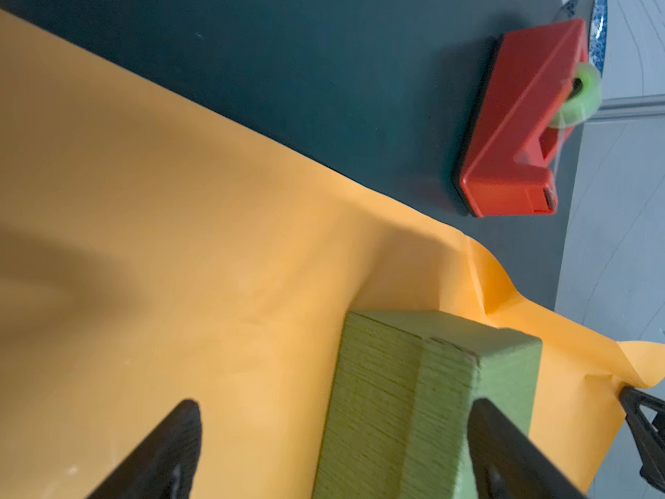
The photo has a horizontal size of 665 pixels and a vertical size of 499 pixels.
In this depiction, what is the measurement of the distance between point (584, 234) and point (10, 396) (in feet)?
2.723

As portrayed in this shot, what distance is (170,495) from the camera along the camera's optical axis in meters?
0.085

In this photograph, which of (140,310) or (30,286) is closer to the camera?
(30,286)

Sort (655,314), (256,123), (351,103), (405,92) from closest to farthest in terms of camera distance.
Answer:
(256,123) < (351,103) < (405,92) < (655,314)

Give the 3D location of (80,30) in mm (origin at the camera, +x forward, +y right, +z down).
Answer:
(91, -68, -55)

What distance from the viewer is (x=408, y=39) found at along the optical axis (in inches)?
7.92

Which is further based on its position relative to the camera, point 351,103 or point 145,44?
point 351,103

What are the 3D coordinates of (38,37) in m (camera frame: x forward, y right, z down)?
(0.085, -0.074, -0.050)

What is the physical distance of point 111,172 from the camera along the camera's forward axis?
0.334 ft

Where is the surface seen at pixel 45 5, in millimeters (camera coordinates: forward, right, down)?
(85, -73, -58)

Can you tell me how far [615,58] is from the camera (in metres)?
0.574

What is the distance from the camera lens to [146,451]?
0.252 ft

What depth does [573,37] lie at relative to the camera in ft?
0.870

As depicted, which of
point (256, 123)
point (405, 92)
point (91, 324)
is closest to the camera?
point (91, 324)

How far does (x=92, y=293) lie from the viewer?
10.4 cm

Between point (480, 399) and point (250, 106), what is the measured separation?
119mm

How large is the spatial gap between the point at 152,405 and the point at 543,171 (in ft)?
0.861

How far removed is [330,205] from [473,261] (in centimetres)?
19.7

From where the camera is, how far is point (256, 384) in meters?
0.156

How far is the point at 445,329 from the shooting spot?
185mm

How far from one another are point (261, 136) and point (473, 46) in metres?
0.220

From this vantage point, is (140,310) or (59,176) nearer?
(59,176)

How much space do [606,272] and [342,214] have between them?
699mm
